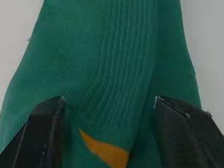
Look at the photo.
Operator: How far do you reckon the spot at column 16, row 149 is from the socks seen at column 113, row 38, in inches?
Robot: 2.6 in.
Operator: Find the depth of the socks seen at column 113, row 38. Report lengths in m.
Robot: 0.116 m.
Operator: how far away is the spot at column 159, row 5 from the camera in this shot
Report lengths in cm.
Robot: 13.8 cm.
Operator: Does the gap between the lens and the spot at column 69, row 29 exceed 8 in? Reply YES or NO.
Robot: NO.
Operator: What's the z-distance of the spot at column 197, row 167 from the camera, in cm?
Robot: 6.9 cm.
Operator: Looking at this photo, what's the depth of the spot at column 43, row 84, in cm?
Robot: 11.3 cm.
